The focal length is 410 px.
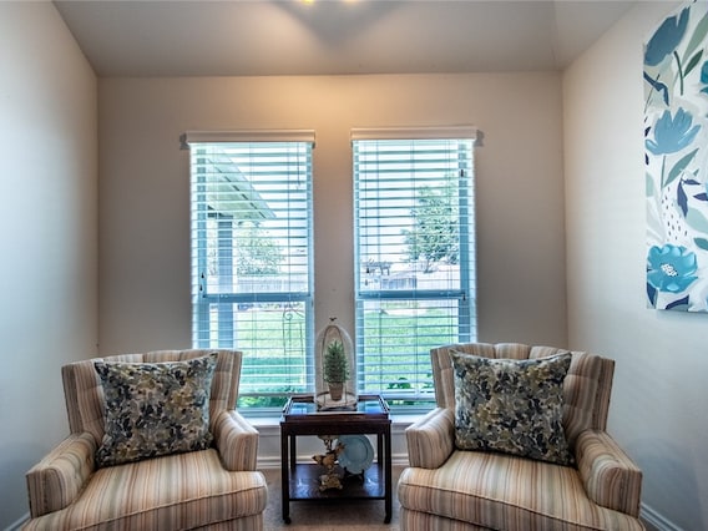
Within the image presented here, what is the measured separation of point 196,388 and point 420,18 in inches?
92.3

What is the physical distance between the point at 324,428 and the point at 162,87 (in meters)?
2.30

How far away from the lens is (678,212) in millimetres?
1786

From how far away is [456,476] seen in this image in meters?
1.59

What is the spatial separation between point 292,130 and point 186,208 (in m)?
0.85

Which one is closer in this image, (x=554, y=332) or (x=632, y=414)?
(x=632, y=414)

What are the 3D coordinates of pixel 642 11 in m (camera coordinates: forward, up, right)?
(2.02, 1.22, 1.39)

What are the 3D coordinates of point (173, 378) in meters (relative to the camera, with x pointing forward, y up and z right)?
(1.80, -0.50, -0.81)

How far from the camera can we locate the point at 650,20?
6.46ft

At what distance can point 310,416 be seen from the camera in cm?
200

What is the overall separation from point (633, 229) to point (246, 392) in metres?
2.38

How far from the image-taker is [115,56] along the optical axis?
8.07 feet

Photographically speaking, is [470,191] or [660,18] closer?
[660,18]

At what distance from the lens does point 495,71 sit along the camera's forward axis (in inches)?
105

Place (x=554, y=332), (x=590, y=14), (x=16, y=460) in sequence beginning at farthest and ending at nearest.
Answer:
(x=554, y=332) > (x=590, y=14) > (x=16, y=460)

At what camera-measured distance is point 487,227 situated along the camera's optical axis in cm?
268

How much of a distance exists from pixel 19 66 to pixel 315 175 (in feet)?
5.27

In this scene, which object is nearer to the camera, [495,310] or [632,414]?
[632,414]

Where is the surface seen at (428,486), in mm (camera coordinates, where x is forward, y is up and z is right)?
(1566, -843, 281)

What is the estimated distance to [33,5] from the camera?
2.02 metres

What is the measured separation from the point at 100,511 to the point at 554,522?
5.07 ft

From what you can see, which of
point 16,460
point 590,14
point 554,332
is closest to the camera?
point 16,460

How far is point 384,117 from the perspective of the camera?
8.67 feet
